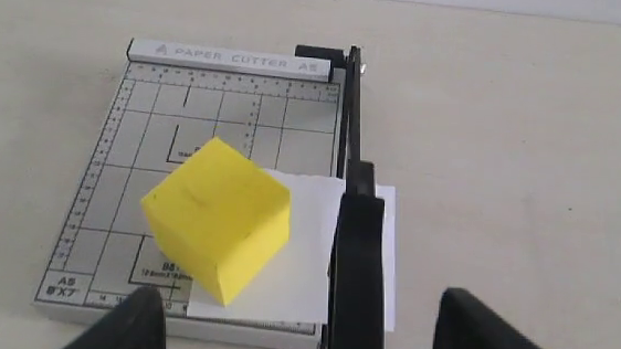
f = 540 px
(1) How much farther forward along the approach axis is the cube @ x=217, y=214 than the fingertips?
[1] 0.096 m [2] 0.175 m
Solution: [2]
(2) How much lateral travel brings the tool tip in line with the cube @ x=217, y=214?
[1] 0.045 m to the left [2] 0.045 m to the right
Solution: [1]
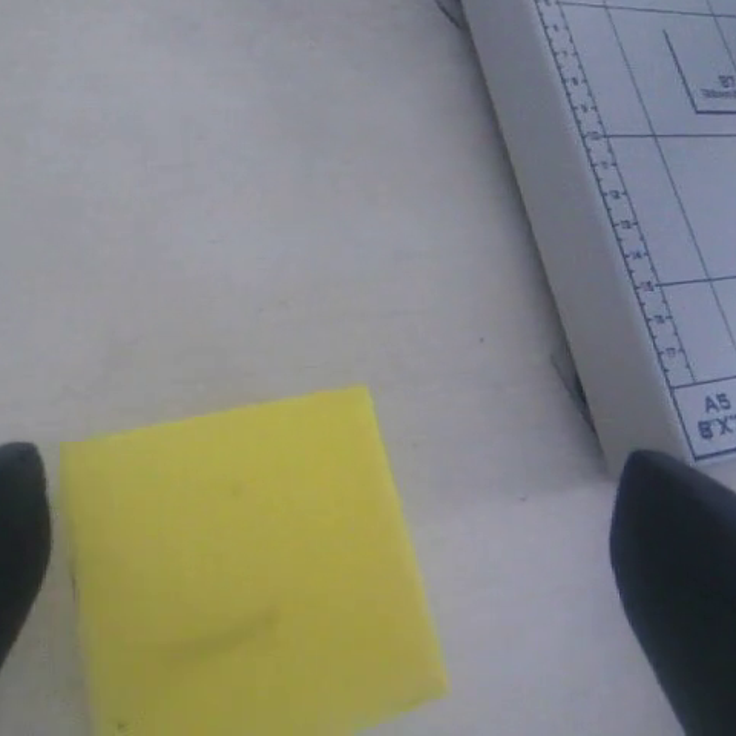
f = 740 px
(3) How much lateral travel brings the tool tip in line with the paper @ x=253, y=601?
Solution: 0.015 m to the left
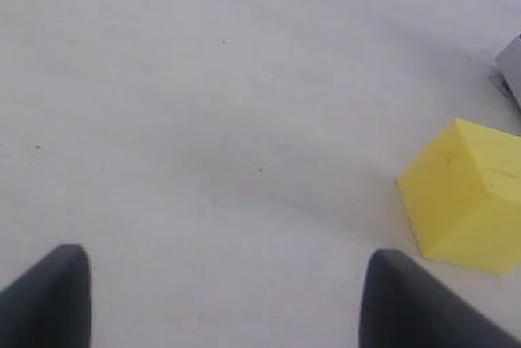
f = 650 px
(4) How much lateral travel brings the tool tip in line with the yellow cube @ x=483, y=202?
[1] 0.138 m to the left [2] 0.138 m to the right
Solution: [2]
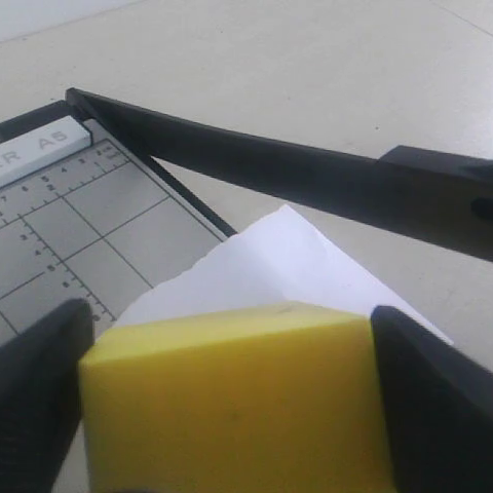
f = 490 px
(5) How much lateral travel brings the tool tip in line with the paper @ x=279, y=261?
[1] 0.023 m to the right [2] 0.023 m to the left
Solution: [1]
